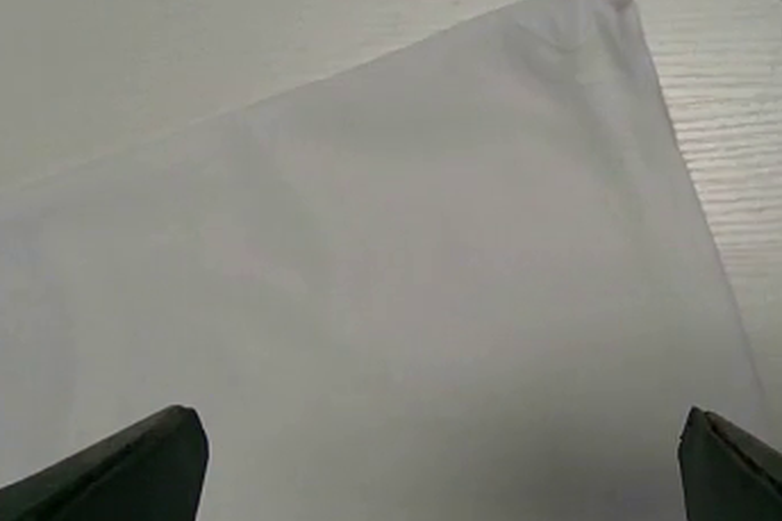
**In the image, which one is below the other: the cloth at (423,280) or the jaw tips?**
the jaw tips

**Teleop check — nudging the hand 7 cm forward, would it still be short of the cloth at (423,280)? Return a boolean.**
true

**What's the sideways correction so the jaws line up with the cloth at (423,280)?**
0.011 m to the left

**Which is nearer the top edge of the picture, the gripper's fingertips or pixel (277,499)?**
the gripper's fingertips

